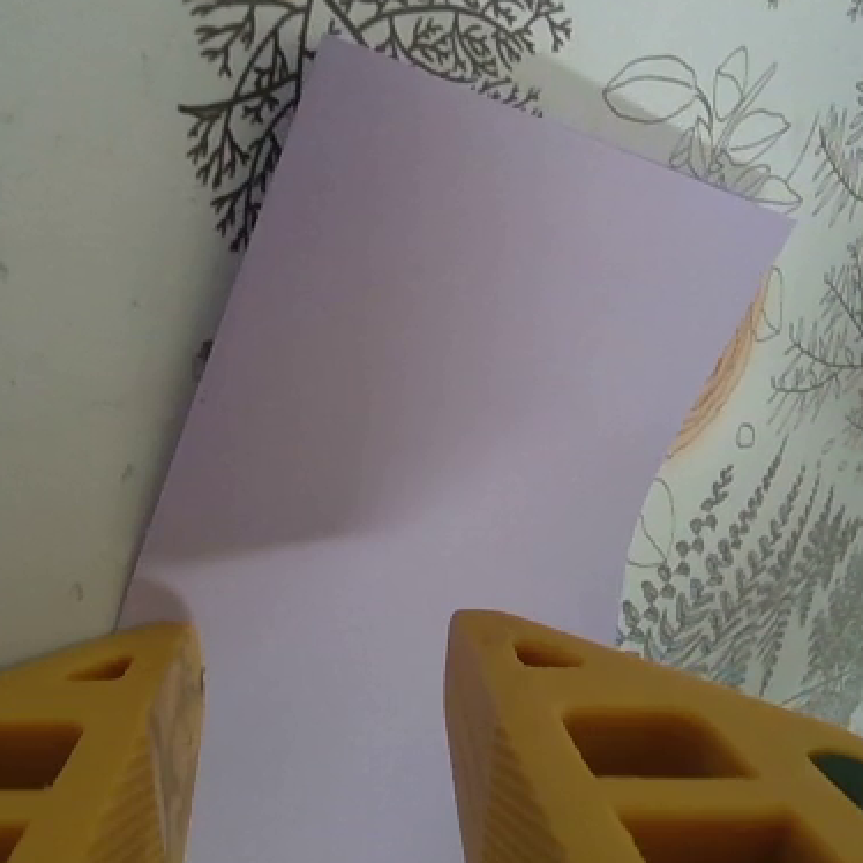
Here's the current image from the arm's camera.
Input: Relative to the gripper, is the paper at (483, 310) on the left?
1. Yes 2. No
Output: 2
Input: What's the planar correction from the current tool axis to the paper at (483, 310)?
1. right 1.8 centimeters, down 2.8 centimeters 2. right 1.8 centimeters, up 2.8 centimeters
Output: 2
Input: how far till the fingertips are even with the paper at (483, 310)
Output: 2.5 centimeters
